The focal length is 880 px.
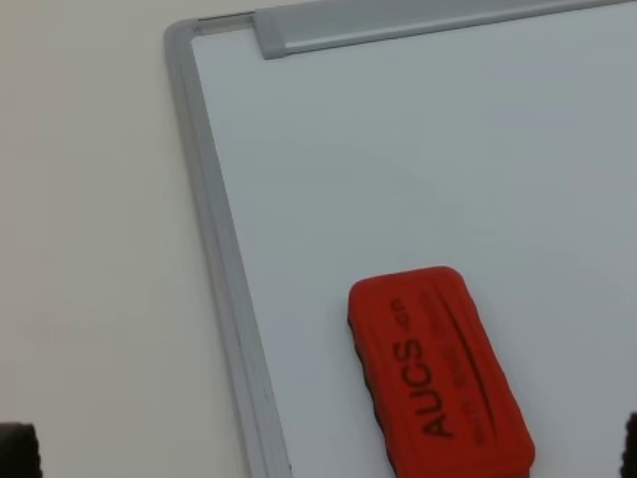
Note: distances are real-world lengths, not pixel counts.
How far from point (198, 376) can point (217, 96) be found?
0.19 meters

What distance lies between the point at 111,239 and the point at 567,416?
9.32 inches

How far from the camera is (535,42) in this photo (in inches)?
21.74

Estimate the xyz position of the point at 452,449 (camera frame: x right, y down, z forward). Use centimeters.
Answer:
(5.3, 8.4, 35.9)

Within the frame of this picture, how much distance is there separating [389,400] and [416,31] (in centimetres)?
27.2

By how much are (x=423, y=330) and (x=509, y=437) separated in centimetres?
5.9

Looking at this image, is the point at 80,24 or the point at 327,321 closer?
the point at 327,321

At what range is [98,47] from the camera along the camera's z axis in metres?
0.55

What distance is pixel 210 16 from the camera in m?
0.56

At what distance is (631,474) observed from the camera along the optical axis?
0.371ft

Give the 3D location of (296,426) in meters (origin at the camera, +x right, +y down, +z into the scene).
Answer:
(-0.010, 0.081, 0.388)

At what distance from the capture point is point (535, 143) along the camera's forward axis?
50.0cm

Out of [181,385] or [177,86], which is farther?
[177,86]

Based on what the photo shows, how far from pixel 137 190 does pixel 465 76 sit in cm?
20.7

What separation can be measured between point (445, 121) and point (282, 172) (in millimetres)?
101

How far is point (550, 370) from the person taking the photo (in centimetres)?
40.7

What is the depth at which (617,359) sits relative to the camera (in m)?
0.41

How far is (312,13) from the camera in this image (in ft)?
1.85

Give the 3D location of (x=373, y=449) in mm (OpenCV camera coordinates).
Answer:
(23, 90, 381)

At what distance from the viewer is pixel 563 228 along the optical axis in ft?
1.51
